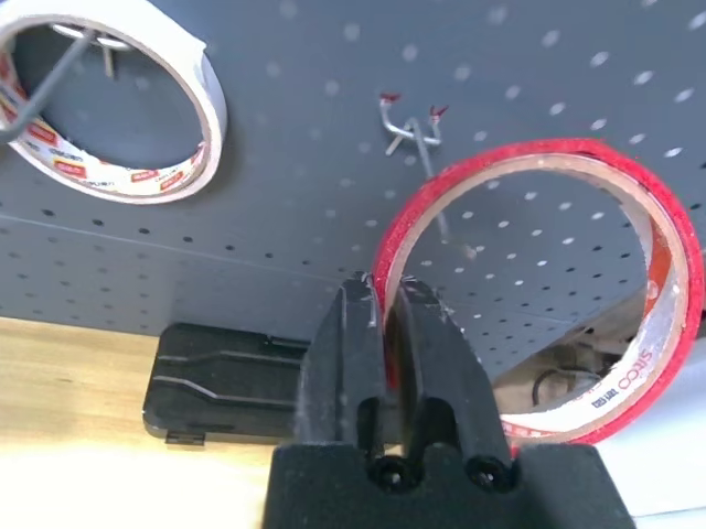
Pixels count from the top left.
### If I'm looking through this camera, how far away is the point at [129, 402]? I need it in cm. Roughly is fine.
33 centimetres.

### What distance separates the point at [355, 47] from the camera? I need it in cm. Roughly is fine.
17 centimetres or so.

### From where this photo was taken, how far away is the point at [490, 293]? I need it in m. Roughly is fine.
Depth: 0.32 metres.

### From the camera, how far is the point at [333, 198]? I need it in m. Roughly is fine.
The camera is 0.24 metres from the point at [333, 198].

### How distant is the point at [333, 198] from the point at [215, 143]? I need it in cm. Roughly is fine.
About 7 centimetres.

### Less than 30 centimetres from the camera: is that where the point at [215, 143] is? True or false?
true

